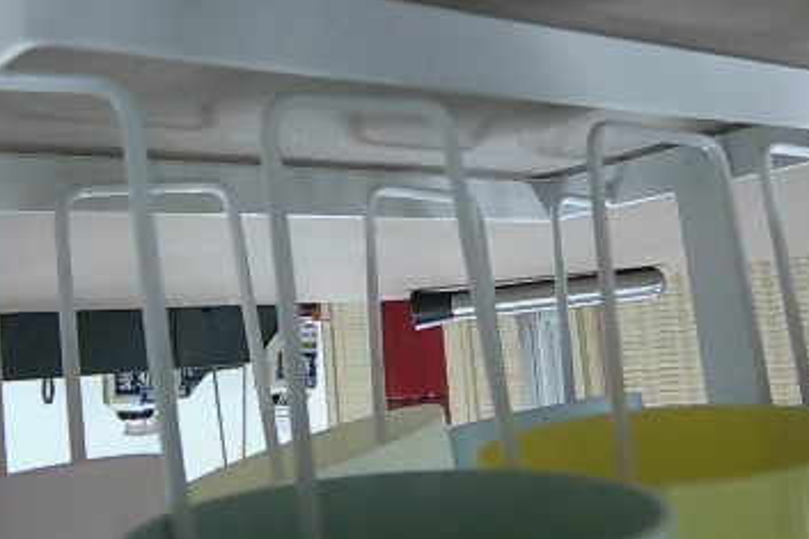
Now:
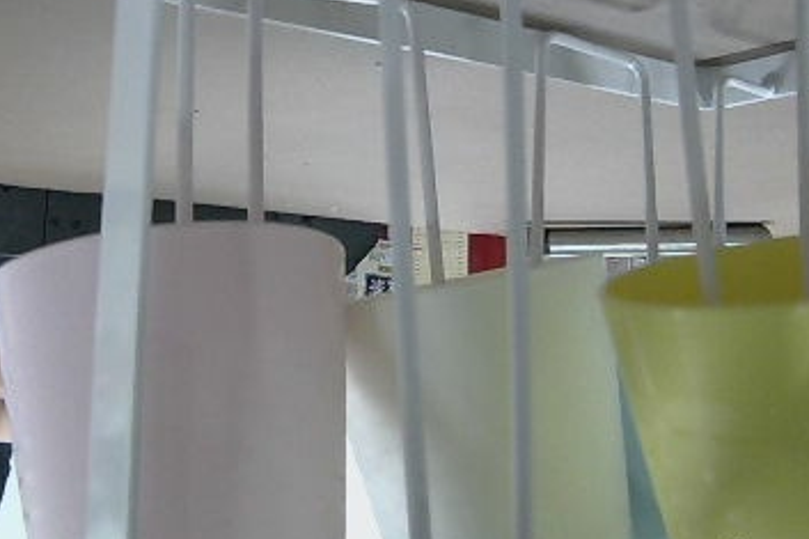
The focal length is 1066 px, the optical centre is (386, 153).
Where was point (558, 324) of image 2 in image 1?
hidden
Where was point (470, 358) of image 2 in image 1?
out of view
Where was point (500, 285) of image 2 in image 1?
[332, 476]
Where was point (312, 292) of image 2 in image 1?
[135, 519]
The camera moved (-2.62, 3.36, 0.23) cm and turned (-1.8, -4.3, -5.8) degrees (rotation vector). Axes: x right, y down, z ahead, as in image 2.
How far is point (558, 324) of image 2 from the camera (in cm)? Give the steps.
Match in image 1: hidden, so can't triangulate
Depth ~ 24.2 cm
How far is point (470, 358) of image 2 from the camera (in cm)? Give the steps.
Match in image 1: out of view, so can't triangulate
Depth ~ 23.5 cm
